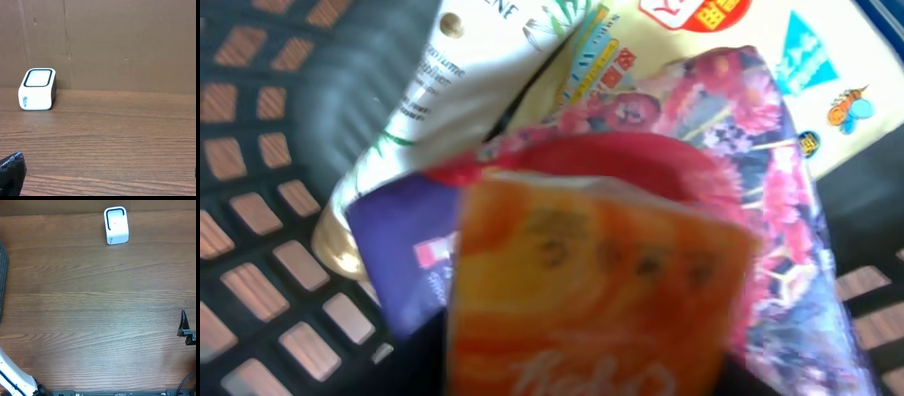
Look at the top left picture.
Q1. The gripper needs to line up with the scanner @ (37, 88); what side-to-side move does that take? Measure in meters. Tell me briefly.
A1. Relative to the jaws, the side-to-side position of the scanner @ (37, 88) is 0.201 meters left.

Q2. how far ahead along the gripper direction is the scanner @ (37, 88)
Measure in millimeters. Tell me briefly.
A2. The scanner @ (37, 88) lies ahead of the gripper tips, along the gripper axis, by 380 millimeters.

